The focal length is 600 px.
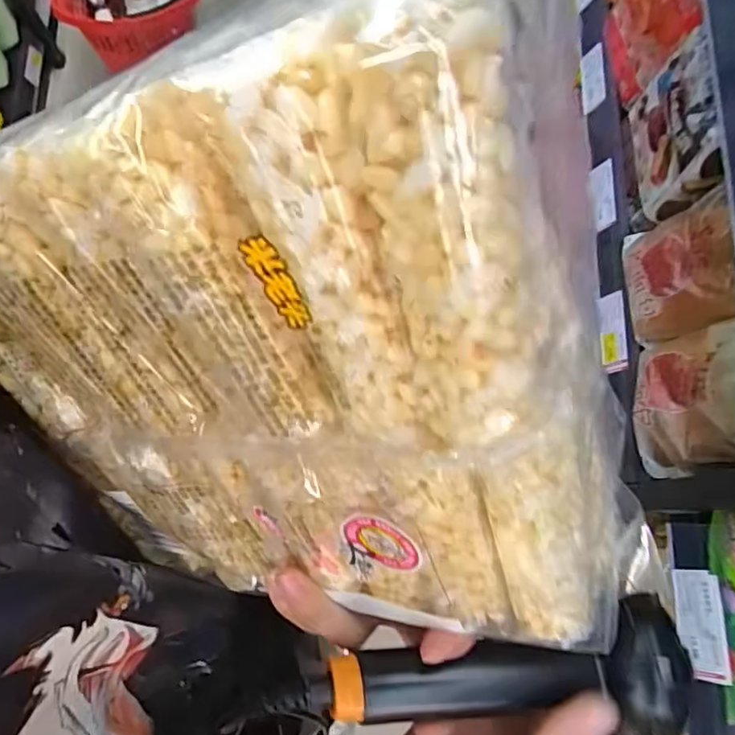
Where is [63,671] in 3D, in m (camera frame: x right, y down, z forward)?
(-0.124, 0.123, 0.233)

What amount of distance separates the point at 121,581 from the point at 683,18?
834mm

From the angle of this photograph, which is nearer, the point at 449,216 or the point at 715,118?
the point at 449,216

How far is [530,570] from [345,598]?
0.089 meters

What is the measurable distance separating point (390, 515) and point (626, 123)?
2.562 feet

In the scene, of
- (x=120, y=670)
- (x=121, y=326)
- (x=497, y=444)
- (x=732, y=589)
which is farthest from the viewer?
(x=732, y=589)

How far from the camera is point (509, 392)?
5.64 inches

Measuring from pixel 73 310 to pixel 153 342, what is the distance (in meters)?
0.028

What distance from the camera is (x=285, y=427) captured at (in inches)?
7.08

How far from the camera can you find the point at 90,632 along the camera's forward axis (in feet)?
0.766

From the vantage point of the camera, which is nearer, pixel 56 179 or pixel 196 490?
pixel 56 179

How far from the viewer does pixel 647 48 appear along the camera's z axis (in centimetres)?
78.1

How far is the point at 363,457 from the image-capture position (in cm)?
18.4

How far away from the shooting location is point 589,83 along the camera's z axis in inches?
34.77

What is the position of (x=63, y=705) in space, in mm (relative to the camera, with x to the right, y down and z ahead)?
(-124, 138, 233)

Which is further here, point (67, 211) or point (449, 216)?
point (67, 211)

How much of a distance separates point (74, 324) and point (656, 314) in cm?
65.9

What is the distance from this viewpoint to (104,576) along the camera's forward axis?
0.761 feet

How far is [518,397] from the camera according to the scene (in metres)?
0.146

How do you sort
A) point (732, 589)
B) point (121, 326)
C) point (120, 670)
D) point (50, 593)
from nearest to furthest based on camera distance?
point (121, 326) < point (50, 593) < point (120, 670) < point (732, 589)

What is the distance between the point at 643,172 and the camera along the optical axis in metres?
0.758

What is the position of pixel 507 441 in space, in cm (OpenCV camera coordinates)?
(3.5, 1.9, 15.3)

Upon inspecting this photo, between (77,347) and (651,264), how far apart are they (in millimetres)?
636
